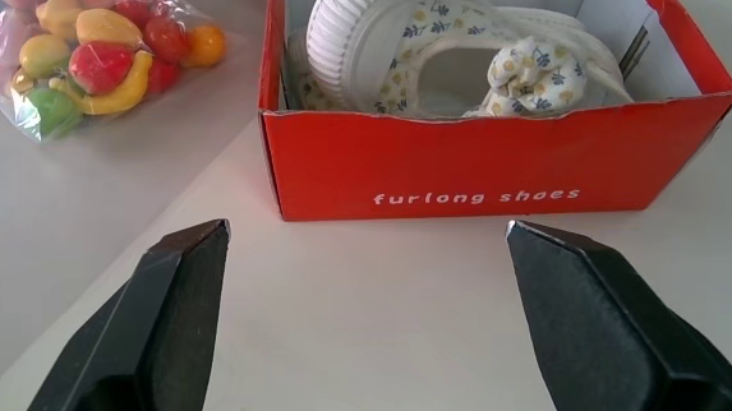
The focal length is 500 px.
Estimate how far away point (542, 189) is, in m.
0.230
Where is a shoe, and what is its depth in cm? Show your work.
Position in the image: (400, 42)
Opposite edges: (308, 28), (615, 59)
Size in pixels = √((615 - 308)² + (59 - 28)²) = 309 px
Real size ≈ 14.8 cm
Depth = focal length · real size / size in pixels = 500 · 14.8 / 309 = 23.9 cm
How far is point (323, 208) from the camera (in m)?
0.245
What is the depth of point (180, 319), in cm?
7.2
